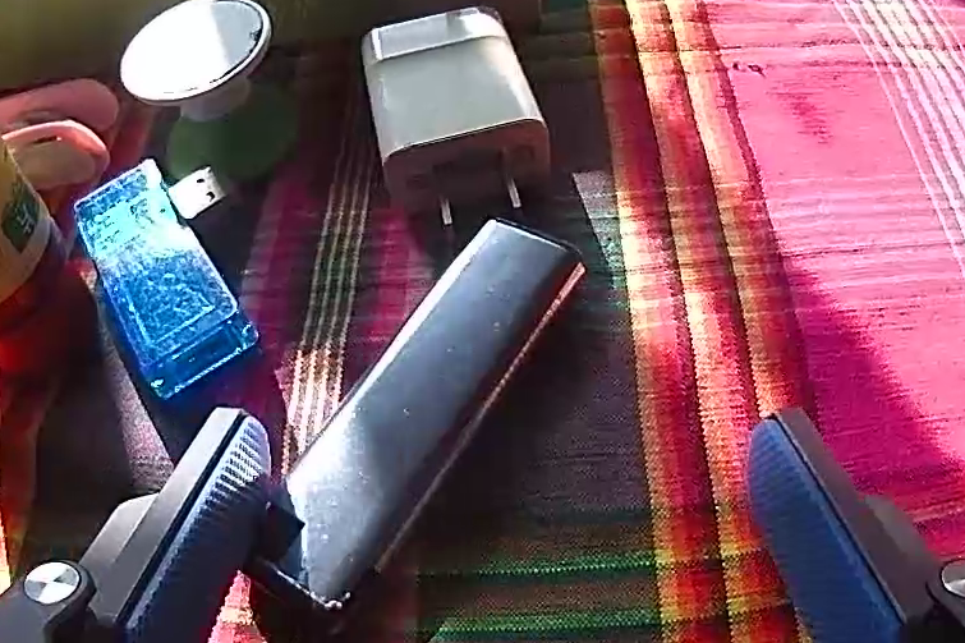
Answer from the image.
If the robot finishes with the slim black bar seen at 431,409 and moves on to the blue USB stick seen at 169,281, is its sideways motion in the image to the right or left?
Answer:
Left.
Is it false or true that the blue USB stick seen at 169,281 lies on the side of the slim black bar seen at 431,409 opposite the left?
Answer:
False.
